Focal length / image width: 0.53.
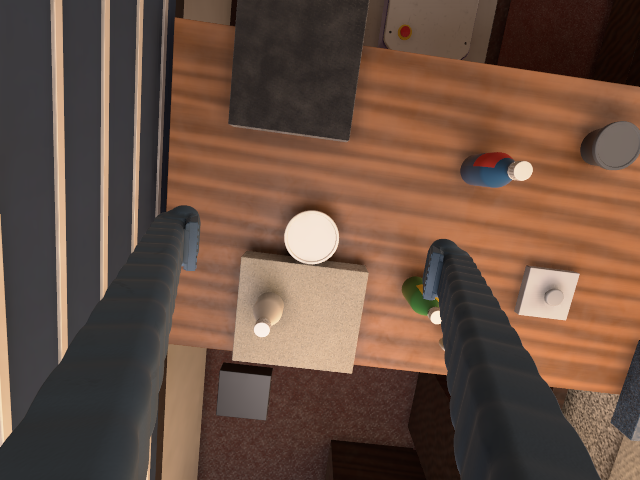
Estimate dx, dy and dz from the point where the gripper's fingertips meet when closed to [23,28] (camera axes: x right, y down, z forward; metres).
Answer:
(-0.333, -0.249, 0.096)

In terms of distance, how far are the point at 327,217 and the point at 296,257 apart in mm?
106

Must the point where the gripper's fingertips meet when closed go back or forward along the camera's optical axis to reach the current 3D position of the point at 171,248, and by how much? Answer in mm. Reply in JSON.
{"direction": "back", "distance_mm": 113}

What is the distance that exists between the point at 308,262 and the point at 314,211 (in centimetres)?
10.9

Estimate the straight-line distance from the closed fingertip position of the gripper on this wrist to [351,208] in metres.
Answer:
0.475

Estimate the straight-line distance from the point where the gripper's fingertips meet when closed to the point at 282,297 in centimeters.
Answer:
46.6

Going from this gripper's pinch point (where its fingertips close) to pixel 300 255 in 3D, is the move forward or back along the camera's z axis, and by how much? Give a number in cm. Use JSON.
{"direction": "forward", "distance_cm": 43.3}

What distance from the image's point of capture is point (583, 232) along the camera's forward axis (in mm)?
784

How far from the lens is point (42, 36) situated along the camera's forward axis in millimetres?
427

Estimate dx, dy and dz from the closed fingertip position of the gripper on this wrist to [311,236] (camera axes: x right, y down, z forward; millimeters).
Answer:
(-13, -15, 425)

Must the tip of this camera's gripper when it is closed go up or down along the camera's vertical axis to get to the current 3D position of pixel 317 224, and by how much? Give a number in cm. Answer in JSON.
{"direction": "up", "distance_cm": 4.0}

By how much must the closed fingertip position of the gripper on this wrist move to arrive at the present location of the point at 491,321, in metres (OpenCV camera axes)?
(0.078, 0.027, -0.154)

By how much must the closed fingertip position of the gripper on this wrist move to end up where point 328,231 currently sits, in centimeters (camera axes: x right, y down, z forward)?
(2.3, -2.5, 42.4)

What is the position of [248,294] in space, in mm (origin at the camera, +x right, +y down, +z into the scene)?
(-152, 116, 745)

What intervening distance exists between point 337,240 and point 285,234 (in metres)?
0.109

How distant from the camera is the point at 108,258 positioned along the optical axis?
63.3cm

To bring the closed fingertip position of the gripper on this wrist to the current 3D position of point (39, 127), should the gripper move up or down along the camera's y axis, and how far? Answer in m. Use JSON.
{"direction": "up", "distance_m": 0.149}

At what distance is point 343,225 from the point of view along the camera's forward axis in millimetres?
773

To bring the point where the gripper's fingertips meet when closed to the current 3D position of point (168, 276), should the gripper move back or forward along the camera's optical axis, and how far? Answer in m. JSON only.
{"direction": "back", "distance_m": 0.150}

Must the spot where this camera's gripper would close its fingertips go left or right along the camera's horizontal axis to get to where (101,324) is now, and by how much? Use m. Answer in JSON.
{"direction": "left", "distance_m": 0.060}
